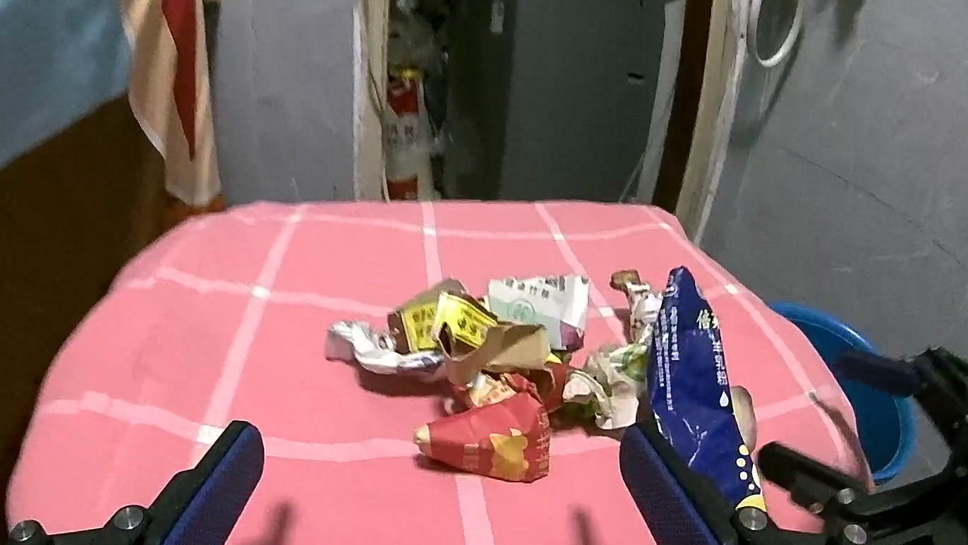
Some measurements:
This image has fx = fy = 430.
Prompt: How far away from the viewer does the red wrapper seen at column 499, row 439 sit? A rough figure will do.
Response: 15 centimeters

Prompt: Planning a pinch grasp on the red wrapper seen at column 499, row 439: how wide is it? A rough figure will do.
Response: 4 centimeters

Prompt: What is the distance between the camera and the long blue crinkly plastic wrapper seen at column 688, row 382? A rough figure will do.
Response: 16 centimeters

